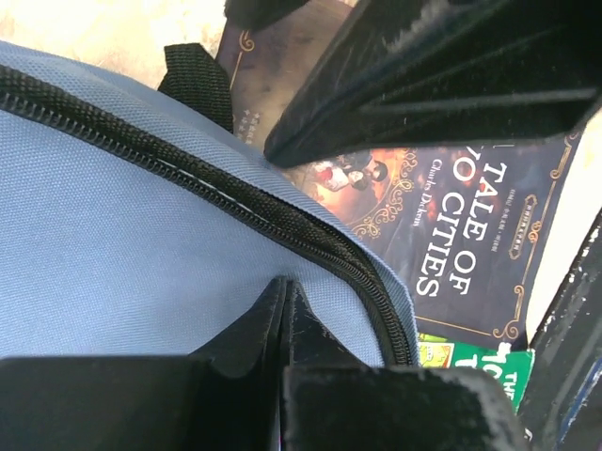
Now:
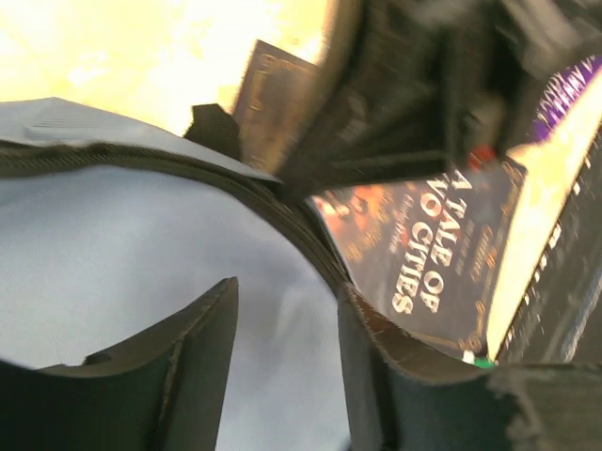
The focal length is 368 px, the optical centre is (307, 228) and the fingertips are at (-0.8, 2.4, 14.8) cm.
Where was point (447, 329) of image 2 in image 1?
[479, 316]
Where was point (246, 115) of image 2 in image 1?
[235, 57]
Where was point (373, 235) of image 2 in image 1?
[393, 206]
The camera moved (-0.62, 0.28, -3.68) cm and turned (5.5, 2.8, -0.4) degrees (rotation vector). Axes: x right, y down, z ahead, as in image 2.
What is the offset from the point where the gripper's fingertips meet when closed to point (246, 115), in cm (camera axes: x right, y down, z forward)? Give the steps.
In image 1: (235, 57)
Lens distortion: small
Corrected for the turn = (235, 57) rotated by (-5.5, -2.8, 0.4) degrees = (220, 96)
Parallax in x = 220 - 246 = -26 px
Pixels from centre = 220 - 307 = -87 px
Depth = (focal length × move right - pixels from centre × move ahead) / parallax = (368 × (-0.62) - (-87) × (-3.68)) / (-26) = (-228.16 - 320.16) / (-26) = -548.32 / (-26) = 21.1 cm
Right of the camera = (x - centre x) × depth / focal length = (246 - 307) × 21.1 / 368 = -3.5 cm
Down from the camera = (y - centre y) × depth / focal length = (115 - 228) × 21.1 / 368 = -6.5 cm
From the fingertips = (right, down, depth) - fingertips = (-3.5, -6.5, 21.1) - (-0.8, 2.4, 14.8) = (-2.7, -8.9, 6.3) cm
Between the fingers? no
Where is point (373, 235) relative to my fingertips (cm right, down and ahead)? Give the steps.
In image 1: (393, 206)
Lens distortion: small
Corrected for the turn = (393, 206) rotated by (-5.5, -2.8, 0.4) degrees = (374, 242)
Parallax in y = 242 - 235 = 7 px, too small to triangulate
Estimated depth ≈ 23.2 cm
Right of the camera = (x - centre x) × depth / focal length = (373 - 307) × 23.2 / 368 = 4.2 cm
Down from the camera = (y - centre y) × depth / focal length = (235 - 228) × 23.2 / 368 = 0.4 cm
From the fingertips = (right, down, depth) - fingertips = (4.2, 0.4, 23.2) - (-0.8, 2.4, 14.8) = (5.0, -2.0, 8.4) cm
Between the fingers? no
